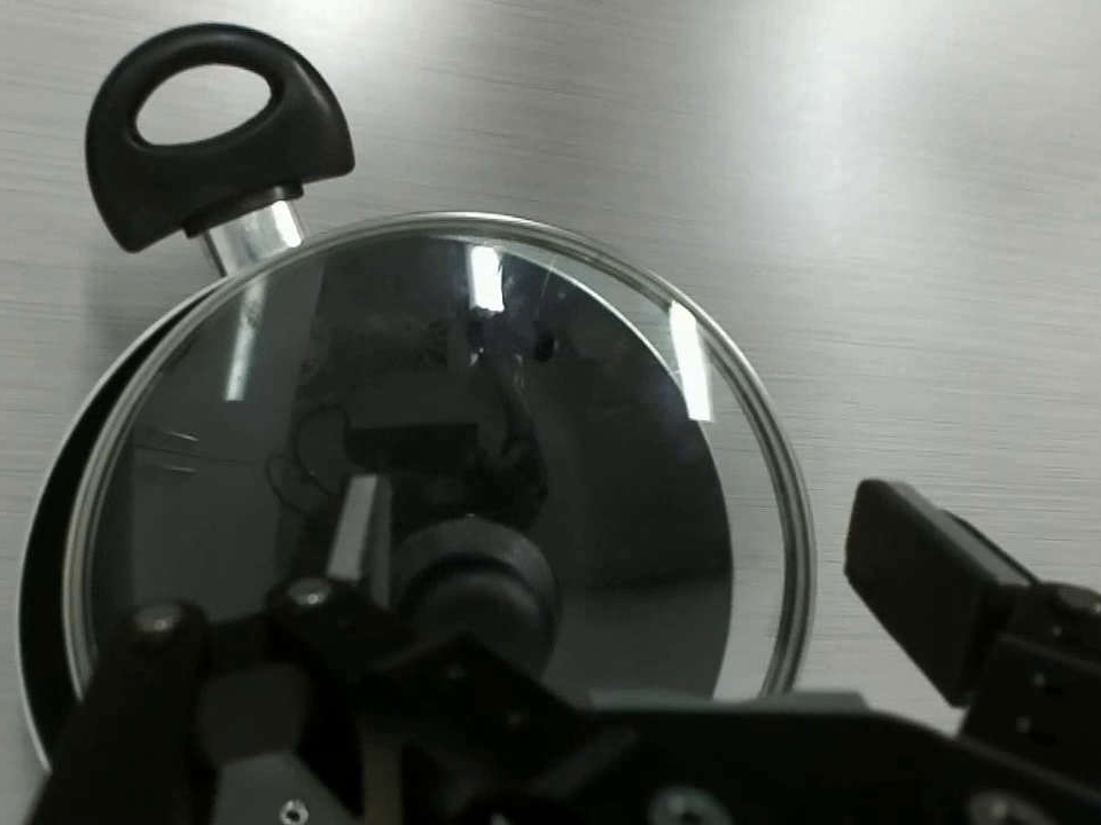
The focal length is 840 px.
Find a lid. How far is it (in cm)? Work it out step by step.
Pixel: (443, 382)
Endpoints: (99, 444), (796, 467)
Size in pixels = √((796 − 99)² + (467 − 444)²) = 697 px
Actual size ≈ 22.9 cm
Depth = focal length × actual size ÷ size in pixels = 840 × 22.9 ÷ 697 = 27.6 cm
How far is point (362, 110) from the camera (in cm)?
37.8
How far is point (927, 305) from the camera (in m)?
0.460
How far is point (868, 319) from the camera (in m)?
0.452
